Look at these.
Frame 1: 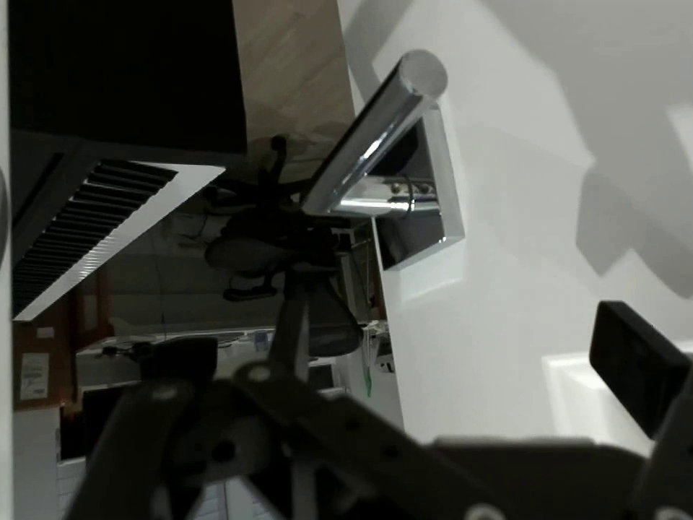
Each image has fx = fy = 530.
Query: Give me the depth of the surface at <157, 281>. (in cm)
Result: ~369.2 cm
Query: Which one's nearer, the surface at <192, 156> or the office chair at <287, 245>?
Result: The surface at <192, 156>
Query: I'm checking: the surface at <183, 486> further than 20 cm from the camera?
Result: No
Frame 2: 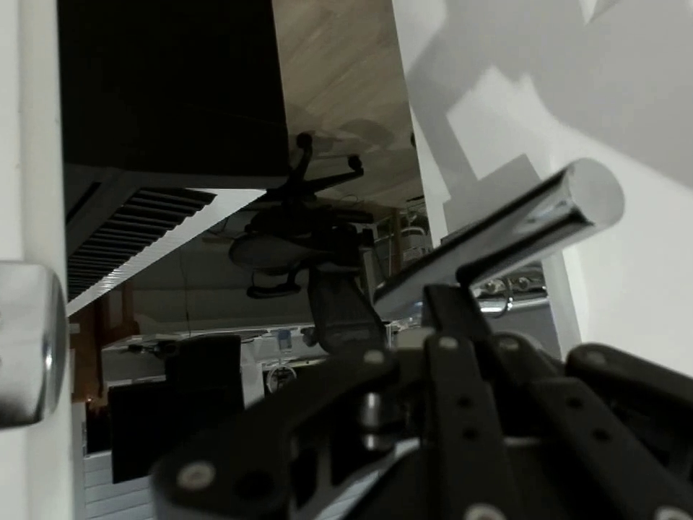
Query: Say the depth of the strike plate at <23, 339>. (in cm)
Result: ~18.9 cm
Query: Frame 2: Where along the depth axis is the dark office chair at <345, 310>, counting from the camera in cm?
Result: ~334.1 cm
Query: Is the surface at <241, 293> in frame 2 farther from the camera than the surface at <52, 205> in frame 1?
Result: Yes
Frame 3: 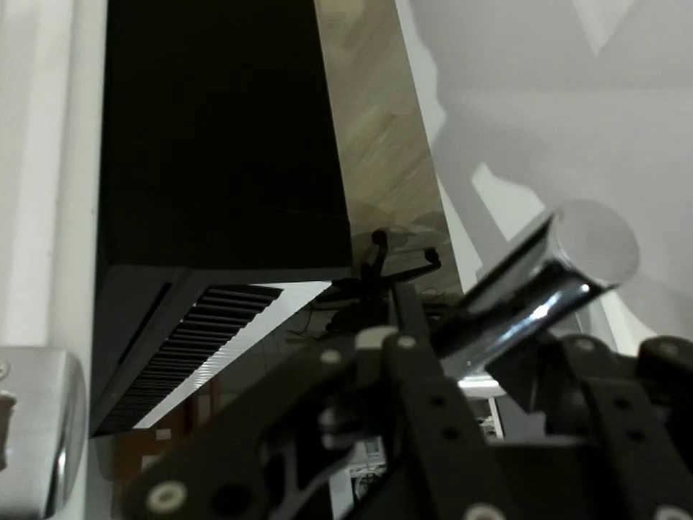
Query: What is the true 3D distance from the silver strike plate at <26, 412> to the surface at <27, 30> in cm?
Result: ~16.8 cm
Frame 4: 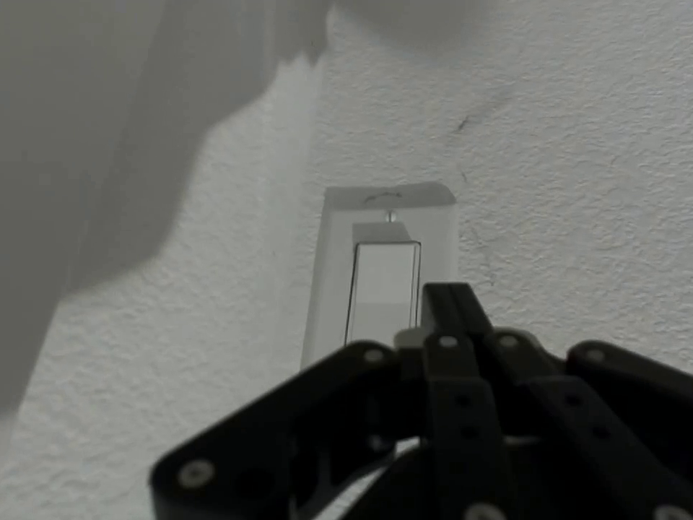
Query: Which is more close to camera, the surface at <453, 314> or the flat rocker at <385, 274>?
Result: The surface at <453, 314>
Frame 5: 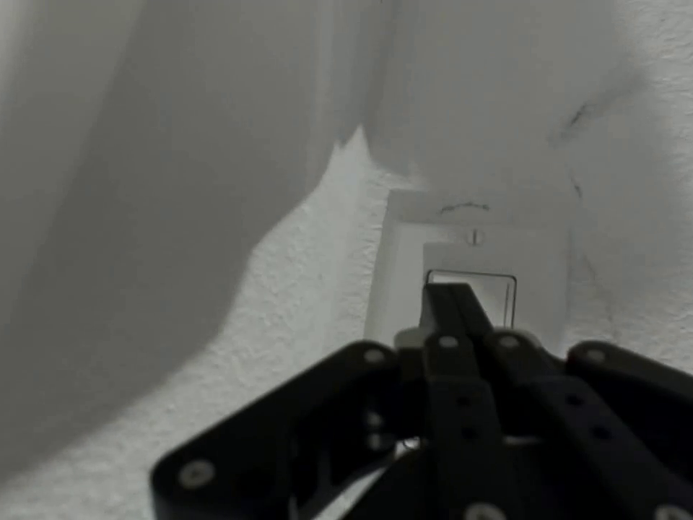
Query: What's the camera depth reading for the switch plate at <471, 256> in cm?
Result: ~20.7 cm
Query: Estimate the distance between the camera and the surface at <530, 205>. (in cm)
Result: ~21.0 cm
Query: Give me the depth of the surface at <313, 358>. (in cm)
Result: ~20.5 cm
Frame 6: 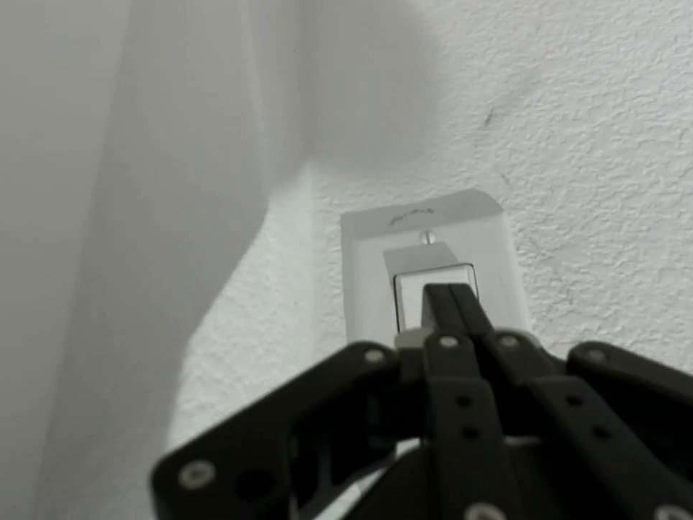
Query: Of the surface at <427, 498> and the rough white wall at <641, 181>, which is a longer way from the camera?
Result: The rough white wall at <641, 181>
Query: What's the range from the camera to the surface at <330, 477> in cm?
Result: ~10.9 cm
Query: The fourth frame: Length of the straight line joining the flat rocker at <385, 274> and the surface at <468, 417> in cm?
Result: ~17.0 cm
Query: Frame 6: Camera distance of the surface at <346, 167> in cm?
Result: ~26.0 cm
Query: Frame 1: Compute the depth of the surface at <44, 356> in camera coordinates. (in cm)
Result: ~309.3 cm
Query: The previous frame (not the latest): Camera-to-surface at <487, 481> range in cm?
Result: ~7.5 cm
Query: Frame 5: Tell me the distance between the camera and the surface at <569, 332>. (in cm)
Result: ~18.6 cm
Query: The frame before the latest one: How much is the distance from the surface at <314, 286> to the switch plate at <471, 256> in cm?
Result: ~6.2 cm
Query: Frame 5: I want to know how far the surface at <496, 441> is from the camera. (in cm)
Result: ~8.7 cm
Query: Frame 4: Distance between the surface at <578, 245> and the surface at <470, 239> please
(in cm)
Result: ~4.9 cm
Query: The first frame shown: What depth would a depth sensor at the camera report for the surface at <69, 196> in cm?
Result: ~74.2 cm
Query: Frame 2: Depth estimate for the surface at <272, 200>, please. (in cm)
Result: ~338.9 cm
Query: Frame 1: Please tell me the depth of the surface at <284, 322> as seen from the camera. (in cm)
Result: ~14.2 cm
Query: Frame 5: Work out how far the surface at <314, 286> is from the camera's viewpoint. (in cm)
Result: ~20.6 cm
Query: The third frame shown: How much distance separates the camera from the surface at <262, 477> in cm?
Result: ~8.6 cm
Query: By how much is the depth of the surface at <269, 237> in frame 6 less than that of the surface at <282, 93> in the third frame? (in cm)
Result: 50.0 cm
